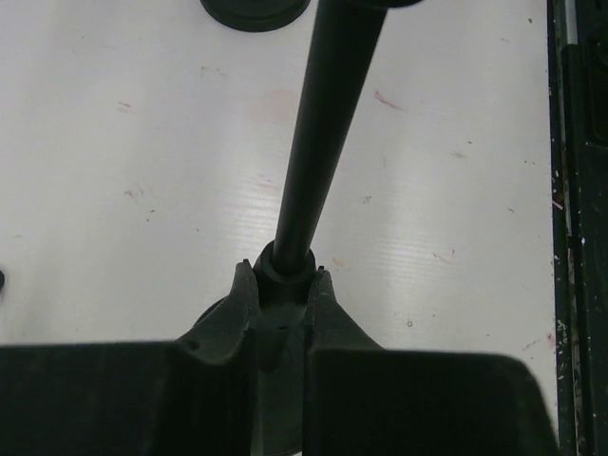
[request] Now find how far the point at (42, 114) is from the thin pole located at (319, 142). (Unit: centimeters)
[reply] ~34.6 cm
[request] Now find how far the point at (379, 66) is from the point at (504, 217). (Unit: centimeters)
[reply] ~18.1 cm
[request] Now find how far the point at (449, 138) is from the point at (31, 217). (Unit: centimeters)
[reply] ~36.2 cm
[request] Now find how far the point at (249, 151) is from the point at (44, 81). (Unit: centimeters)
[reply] ~19.8 cm
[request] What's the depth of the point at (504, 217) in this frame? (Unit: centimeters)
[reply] ~31.8 cm
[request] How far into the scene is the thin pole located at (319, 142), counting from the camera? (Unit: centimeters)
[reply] ~8.2 cm
